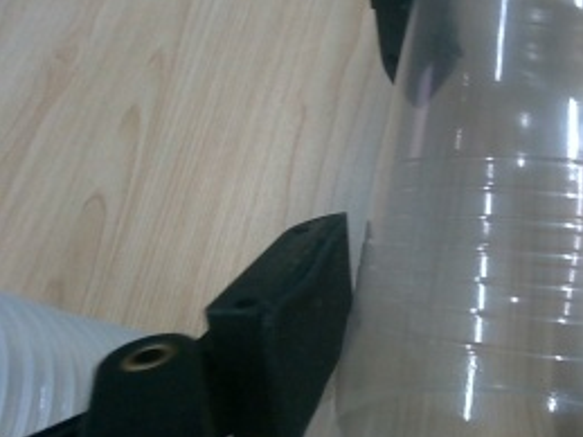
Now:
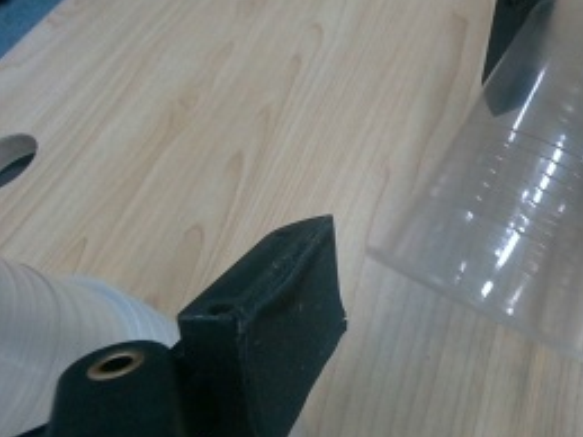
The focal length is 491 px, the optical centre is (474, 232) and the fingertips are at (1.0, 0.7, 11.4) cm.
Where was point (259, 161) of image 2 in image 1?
[158, 113]
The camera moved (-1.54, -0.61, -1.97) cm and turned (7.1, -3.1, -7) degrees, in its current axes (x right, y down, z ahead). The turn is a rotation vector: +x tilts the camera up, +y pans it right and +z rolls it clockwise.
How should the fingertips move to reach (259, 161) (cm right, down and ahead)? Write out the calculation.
Match in image 1: (158, 113)
Lens distortion: small
Corrected for the turn = (158, 113) rotated by (-7.1, 3.1, 7) degrees = (214, 145)
Shift in x = 214 - 259 = -45 px
Pixels from centre = 214 - 474 = -260 px
Depth = (focal length * move right - pixels from centre * move ahead) / shift = (491 * (-1.54) - (-260) * (-1.97)) / (-45) = (-756.14 - 512.2) / (-45) = -1268.34 / (-45) = 28.2 cm
Right of the camera = (x - centre x) * depth / focal length = (259 - 474) * 28.2 / 491 = -12.3 cm
Down from the camera = (y - centre y) * depth / focal length = (161 - 232) * 28.2 / 491 = -4.1 cm
From the fingertips = (right, down, depth) - fingertips = (-12.3, -4.1, 28.2) - (1.0, 0.7, 11.4) = (-13.3, -4.8, 16.8) cm
Between the fingers? no
